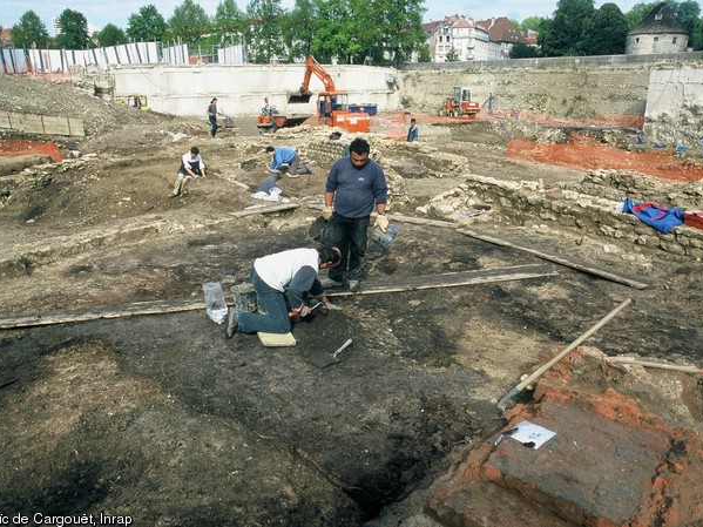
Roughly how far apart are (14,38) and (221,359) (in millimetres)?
95404

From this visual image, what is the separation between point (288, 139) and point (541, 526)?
1759cm

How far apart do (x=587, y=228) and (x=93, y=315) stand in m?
7.70

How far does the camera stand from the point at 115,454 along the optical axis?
12.7ft

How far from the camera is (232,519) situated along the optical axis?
326 centimetres

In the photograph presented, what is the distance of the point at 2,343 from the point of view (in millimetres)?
5586

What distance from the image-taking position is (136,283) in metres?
7.33

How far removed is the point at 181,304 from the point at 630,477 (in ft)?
16.2

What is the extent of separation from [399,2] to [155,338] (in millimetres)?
50257

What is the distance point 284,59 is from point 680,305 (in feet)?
181

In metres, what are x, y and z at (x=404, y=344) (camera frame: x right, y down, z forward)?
(0.56, 0.85, 5.61)

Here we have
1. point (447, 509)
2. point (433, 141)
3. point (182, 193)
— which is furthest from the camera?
point (433, 141)

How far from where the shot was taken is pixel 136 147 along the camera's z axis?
19.2m

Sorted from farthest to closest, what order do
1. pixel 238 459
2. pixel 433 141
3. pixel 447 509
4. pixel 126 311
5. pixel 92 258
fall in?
pixel 433 141 > pixel 92 258 > pixel 126 311 > pixel 238 459 > pixel 447 509

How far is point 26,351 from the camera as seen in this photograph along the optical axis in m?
5.41

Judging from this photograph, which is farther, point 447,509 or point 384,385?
point 384,385

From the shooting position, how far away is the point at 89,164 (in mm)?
14516

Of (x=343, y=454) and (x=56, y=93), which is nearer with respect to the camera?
(x=343, y=454)

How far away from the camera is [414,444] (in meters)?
3.99

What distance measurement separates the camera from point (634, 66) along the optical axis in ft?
94.5

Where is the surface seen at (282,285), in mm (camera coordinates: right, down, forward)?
(-701, 226, 5392)

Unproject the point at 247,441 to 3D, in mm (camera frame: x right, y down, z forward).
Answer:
(-781, 1335, 3984)

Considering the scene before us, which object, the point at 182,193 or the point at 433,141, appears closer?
the point at 182,193
